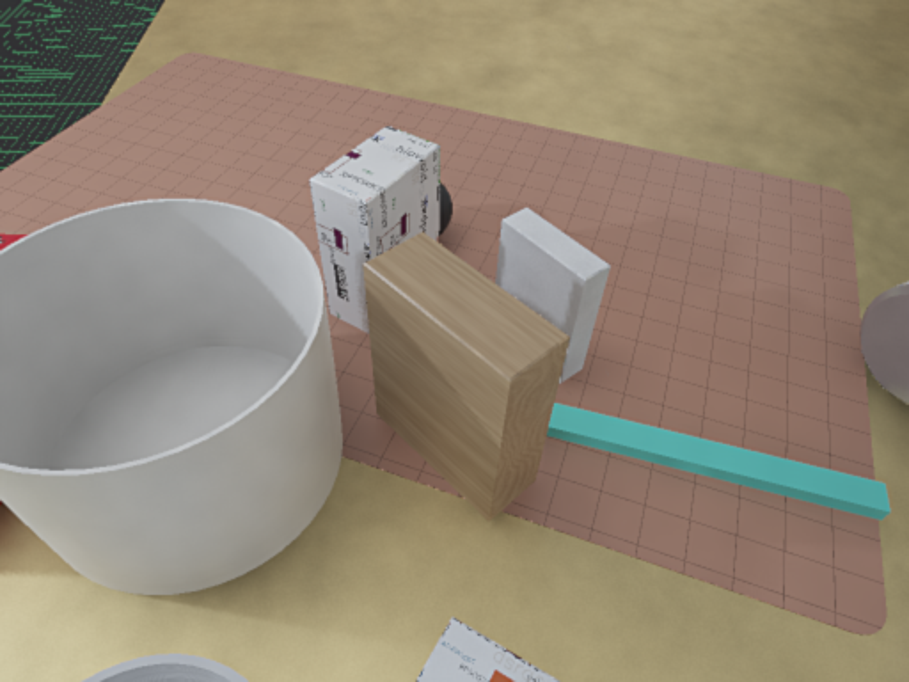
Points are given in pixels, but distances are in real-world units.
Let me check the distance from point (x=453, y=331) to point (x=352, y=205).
Roughly 10.2 centimetres.

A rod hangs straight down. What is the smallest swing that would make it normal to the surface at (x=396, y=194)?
Roughly 89°.

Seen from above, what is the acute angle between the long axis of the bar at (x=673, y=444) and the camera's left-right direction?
Roughly 16°.

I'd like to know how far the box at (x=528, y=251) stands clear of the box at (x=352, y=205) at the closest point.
Roughly 4.6 centimetres.

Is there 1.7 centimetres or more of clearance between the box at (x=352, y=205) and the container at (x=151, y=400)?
Yes.

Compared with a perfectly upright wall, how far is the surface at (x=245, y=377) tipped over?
Roughly 90°.

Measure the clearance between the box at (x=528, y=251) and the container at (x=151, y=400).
Roughly 9.7 centimetres.

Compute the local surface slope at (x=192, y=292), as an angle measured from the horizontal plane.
Roughly 89°.

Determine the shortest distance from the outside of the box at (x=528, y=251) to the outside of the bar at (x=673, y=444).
Roughly 1.9 centimetres.

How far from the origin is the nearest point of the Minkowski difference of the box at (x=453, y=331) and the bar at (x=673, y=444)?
Roughly 1.6 centimetres.

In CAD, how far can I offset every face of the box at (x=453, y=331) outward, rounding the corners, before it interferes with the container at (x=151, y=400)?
Roughly 1.6 centimetres.

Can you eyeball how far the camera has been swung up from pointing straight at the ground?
Roughly 43°.

